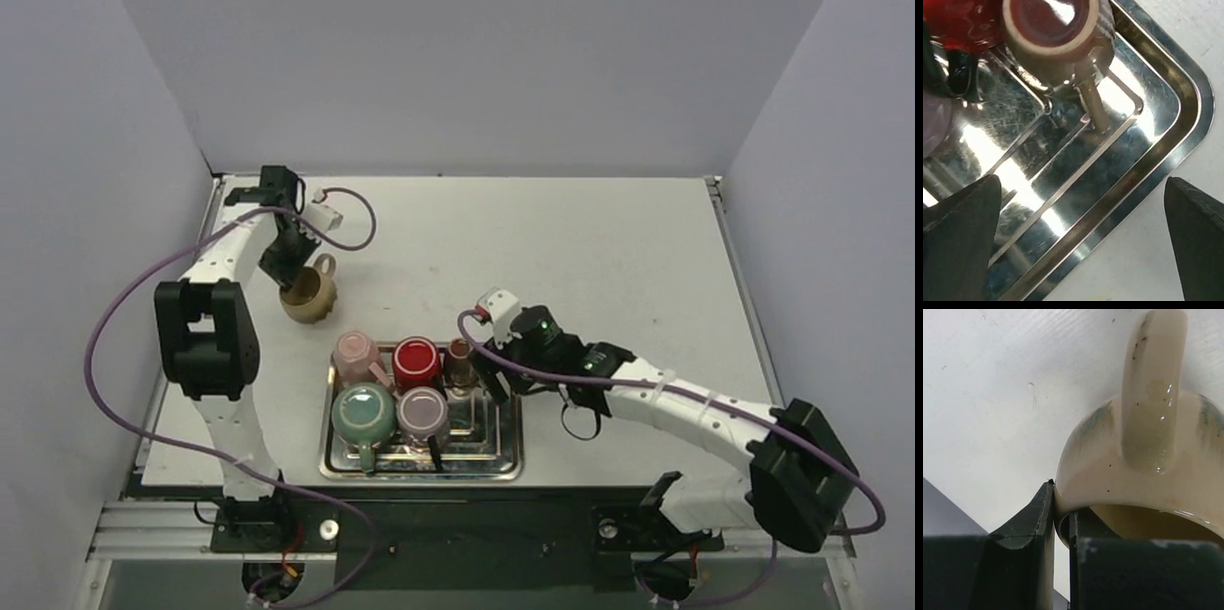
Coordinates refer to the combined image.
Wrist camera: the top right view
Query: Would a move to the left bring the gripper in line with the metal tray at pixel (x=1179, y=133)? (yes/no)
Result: no
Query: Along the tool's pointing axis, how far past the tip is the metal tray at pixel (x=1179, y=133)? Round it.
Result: approx. 7 cm
